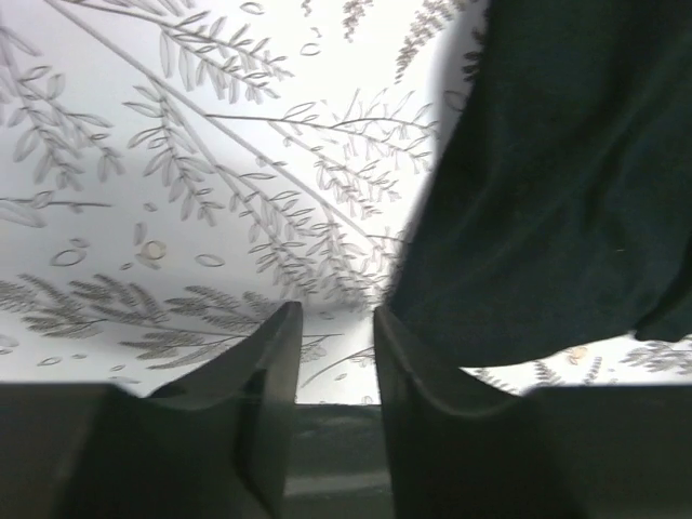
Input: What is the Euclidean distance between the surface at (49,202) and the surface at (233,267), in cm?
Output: 5.3 centimetres
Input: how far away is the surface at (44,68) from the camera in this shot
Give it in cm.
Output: 9.8 centimetres
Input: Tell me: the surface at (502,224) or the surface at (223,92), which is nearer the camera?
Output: the surface at (223,92)
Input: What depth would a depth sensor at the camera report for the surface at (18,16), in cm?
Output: 9.2 centimetres
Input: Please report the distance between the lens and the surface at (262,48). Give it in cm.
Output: 10.7 centimetres
